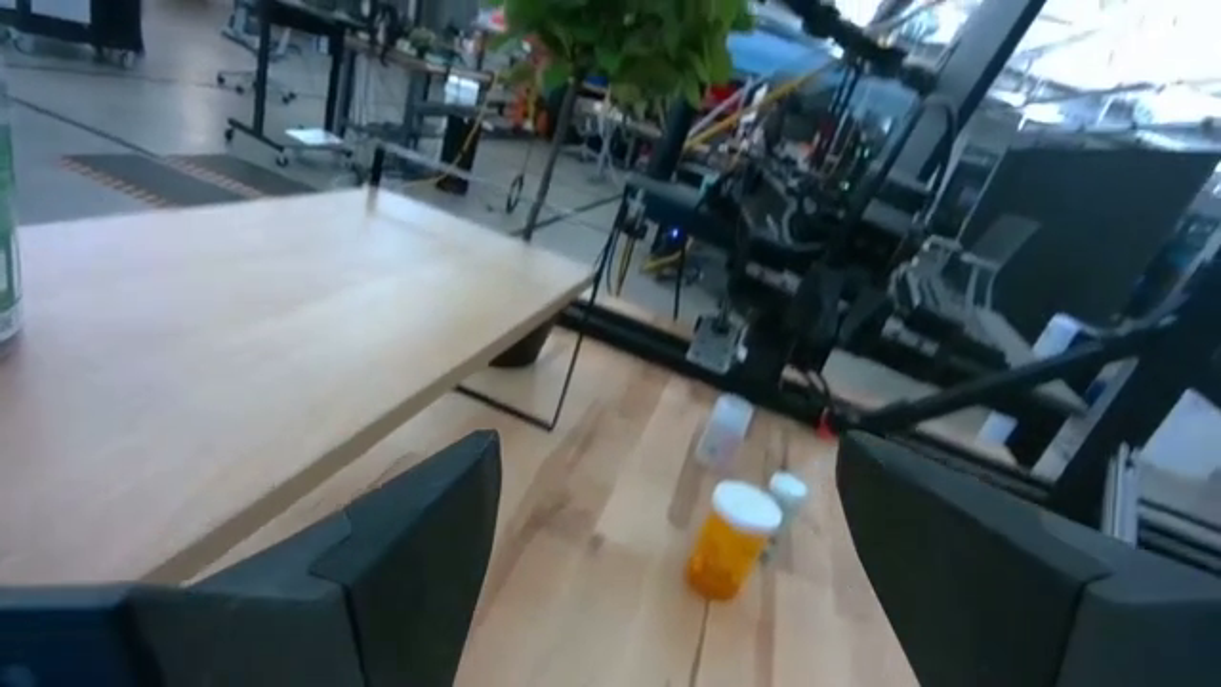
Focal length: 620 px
With +z pointing forward from the camera, does the orange bottle at (745, 518) have the lesser z coordinate compared with the white bottle at (722, 437)? -> Yes.
Which fits the blank to make this false, farther from or closer to: 'the orange bottle at (745, 518) is ___ the camera than the white bottle at (722, 437)'? -> Farther from.
